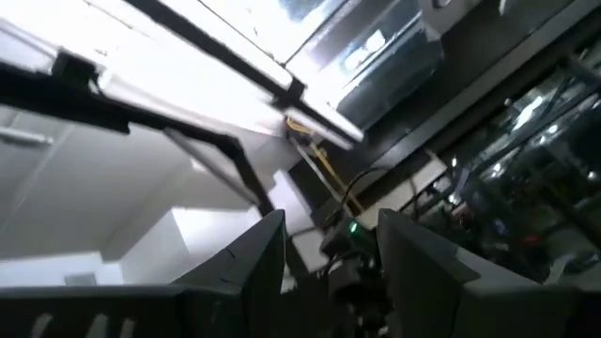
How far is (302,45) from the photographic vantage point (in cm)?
211.4

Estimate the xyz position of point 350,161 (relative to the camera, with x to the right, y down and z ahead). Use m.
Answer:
(0.555, -0.104, 3.738)

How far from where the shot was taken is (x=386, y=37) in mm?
2422

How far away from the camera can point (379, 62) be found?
2637 mm

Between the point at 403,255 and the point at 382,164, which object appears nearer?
the point at 403,255

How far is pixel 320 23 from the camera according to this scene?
203.4 centimetres

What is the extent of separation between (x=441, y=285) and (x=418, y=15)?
2.766 m

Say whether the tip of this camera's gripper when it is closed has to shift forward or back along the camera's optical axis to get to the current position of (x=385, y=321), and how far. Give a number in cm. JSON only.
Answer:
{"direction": "forward", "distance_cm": 22.6}

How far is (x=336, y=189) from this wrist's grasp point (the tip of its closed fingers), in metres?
3.624

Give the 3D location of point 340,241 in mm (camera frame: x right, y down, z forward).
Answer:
(46, 95, 401)

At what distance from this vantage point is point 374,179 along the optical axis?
3.700 metres

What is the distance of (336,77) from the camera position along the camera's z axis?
8.414 feet

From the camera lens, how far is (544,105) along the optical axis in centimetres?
327.5

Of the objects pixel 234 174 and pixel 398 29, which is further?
pixel 398 29

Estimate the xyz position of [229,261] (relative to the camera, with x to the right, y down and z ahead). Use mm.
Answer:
(-17, 20, 67)

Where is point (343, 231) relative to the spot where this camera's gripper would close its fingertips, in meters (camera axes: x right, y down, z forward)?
(0.039, 0.064, 0.294)

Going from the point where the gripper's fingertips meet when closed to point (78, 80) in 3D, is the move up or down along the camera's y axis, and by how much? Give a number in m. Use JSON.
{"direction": "up", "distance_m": 0.187}

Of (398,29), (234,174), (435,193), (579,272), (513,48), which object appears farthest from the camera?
(435,193)

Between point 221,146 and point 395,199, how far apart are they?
121.40 inches

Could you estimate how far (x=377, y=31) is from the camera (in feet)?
7.612

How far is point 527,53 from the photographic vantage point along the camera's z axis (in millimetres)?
3044

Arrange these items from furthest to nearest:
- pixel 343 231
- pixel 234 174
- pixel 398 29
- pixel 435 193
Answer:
pixel 435 193 → pixel 398 29 → pixel 234 174 → pixel 343 231

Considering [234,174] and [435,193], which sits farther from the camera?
[435,193]

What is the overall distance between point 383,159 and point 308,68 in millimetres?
1677

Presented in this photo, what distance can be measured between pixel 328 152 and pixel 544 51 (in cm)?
249.2

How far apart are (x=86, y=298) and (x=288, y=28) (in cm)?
213.7

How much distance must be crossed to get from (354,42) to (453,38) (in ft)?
5.460
